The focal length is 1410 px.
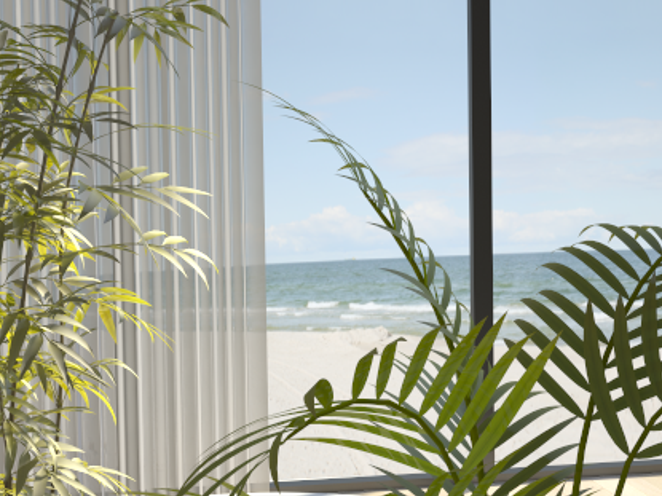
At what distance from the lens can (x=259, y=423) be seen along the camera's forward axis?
5.13 m

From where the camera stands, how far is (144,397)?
5097mm

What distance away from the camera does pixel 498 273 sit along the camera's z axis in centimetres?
1576

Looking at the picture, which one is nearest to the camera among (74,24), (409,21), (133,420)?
(74,24)

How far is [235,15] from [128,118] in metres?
0.53

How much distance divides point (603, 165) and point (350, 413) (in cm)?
1454

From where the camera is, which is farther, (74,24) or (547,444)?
(547,444)

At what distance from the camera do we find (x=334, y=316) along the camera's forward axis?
1570cm

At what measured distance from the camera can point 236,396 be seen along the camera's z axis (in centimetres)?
513

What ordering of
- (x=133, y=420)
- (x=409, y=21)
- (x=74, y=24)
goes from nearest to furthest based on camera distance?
1. (x=74, y=24)
2. (x=133, y=420)
3. (x=409, y=21)

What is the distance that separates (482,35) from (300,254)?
10.4 meters

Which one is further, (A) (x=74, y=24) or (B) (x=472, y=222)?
(B) (x=472, y=222)

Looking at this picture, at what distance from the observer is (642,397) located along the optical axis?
160 cm

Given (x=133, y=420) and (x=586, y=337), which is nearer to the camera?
(x=586, y=337)

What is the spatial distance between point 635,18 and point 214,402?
1151cm

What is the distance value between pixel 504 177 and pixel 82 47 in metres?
13.3

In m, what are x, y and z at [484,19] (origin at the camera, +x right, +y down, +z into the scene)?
(0.58, -0.86, 5.27)

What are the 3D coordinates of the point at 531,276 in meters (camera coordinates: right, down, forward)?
(2.26, 0.32, 15.75)

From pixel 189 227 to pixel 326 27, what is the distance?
1074cm

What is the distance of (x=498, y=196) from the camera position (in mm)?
15706

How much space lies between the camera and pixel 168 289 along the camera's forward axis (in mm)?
5055

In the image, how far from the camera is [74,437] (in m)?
5.01

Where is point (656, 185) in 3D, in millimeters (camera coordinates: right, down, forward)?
(3626, -694, 15585)
